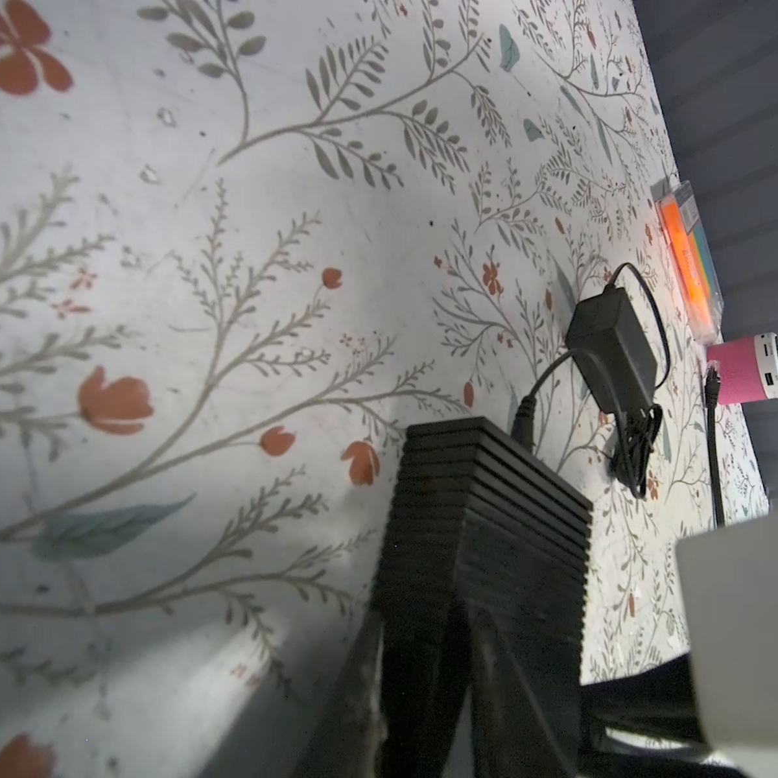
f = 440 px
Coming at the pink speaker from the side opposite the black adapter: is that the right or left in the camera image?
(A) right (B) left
A
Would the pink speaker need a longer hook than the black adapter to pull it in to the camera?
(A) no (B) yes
B
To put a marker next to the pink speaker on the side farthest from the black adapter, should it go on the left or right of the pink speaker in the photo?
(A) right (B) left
A
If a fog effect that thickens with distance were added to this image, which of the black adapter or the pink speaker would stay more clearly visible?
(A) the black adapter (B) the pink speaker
A
